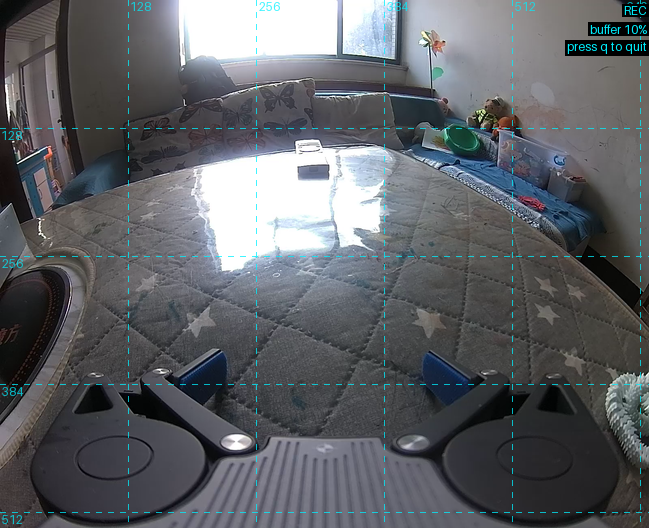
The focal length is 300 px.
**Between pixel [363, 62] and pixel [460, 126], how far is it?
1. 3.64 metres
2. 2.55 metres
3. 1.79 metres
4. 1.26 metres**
4

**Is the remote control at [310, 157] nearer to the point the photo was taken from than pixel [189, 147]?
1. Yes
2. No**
1

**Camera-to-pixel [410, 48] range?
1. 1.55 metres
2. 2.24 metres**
2

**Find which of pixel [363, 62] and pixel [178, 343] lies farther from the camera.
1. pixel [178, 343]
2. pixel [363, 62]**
2

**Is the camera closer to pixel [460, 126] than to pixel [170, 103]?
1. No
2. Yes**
1

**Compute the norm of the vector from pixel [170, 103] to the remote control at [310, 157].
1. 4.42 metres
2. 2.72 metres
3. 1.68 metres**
3

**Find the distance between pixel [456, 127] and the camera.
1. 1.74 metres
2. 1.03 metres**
1

